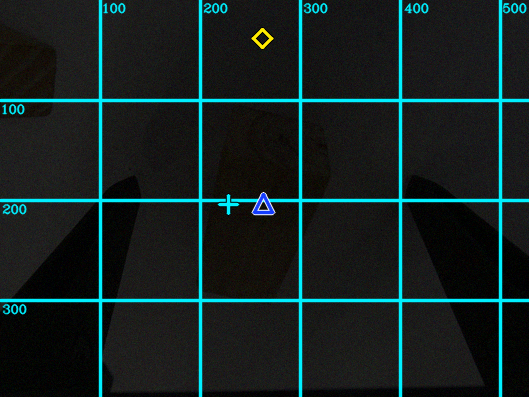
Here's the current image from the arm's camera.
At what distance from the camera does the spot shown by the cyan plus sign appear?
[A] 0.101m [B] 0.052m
A
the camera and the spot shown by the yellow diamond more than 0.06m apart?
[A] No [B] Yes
B
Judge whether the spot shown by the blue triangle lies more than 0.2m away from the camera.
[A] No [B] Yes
A
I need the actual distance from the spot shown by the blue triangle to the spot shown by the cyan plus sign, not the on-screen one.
0.010m
